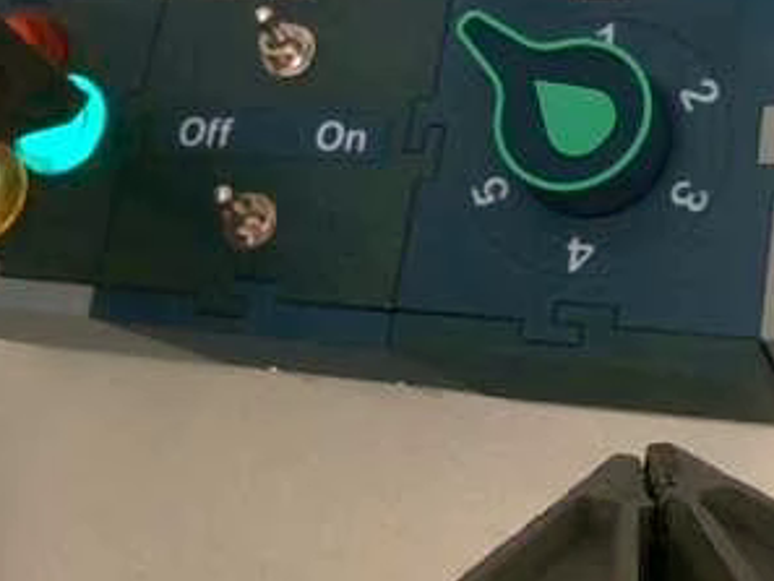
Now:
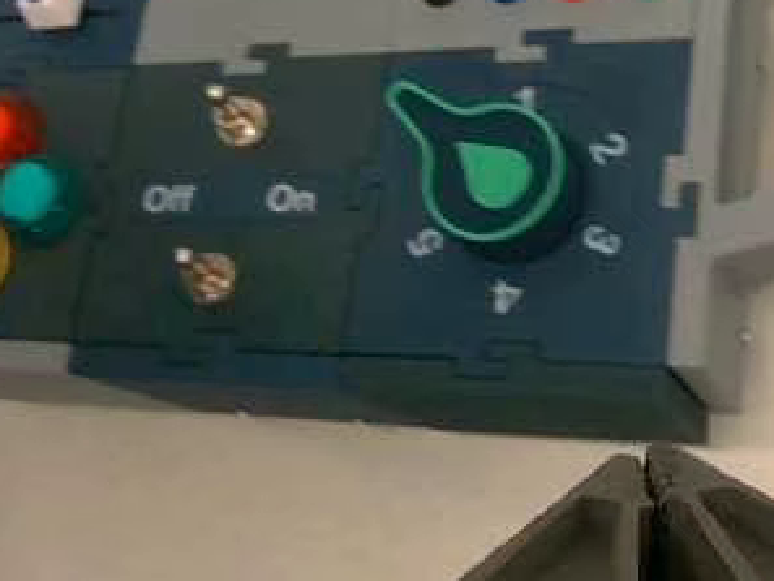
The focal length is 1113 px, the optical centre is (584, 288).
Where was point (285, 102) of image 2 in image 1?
[337, 30]
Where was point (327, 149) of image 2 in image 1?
[383, 84]
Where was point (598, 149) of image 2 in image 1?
[688, 95]
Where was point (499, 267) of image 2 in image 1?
[572, 221]
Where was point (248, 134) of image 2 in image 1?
[295, 64]
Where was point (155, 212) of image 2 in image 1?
[190, 146]
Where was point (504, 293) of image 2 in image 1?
[577, 250]
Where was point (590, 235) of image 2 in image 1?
[675, 190]
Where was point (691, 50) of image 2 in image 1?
out of view
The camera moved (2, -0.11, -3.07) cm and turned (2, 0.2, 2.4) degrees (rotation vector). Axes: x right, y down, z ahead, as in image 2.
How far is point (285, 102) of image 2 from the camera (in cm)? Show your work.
In image 1: (337, 30)
Lens distortion: small
Corrected for the turn = (337, 30) rotated by (-2, -0.2, -2.4) degrees = (325, 81)
Parallax in x = 325 − 285 = 40 px
Pixels from centre = 325 − 584 = -259 px
Depth = (focal length × move right − pixels from centre × move ahead) / parallax = (1113 × 2 − (-259) × (-3.07)) / 40 = (2226 − 795.13) / 40 = 1430.87 / 40 = 35.8 cm
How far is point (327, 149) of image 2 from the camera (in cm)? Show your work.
In image 1: (383, 84)
Lens distortion: small
Corrected for the turn = (383, 84) rotated by (-2, -0.2, -2.4) degrees = (373, 132)
Parallax in x = 373 − 327 = 46 px
Pixels from centre = 373 − 584 = -211 px
Depth = (focal length × move right − pixels from centre × move ahead) / parallax = (1113 × 2 − (-211) × (-3.07)) / 46 = (2226 − 647.77) / 46 = 1578.23 / 46 = 34.3 cm
